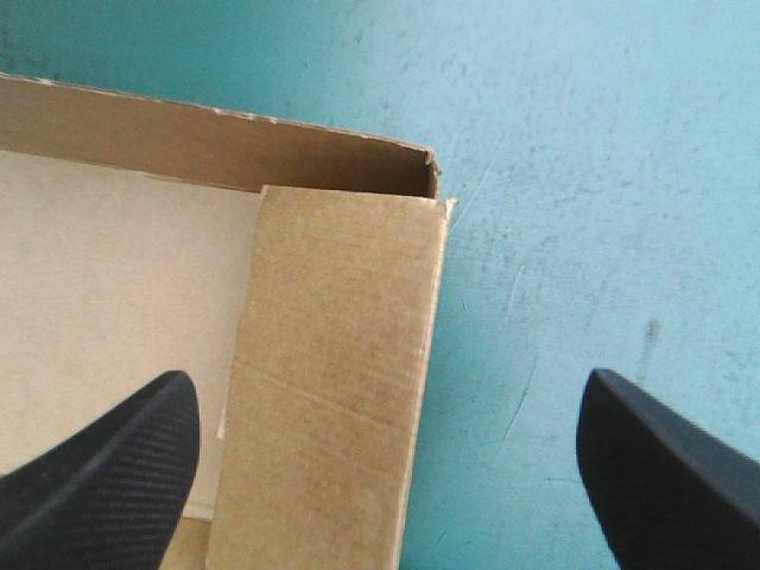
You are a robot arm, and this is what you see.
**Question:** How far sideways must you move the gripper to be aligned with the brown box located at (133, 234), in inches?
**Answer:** 5.5 left

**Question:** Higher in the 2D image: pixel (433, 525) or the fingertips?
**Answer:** the fingertips

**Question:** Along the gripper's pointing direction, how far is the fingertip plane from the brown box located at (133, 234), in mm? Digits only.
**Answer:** 209

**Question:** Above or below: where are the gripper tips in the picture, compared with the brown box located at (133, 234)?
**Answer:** below

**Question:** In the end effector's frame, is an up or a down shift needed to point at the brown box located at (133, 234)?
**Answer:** down

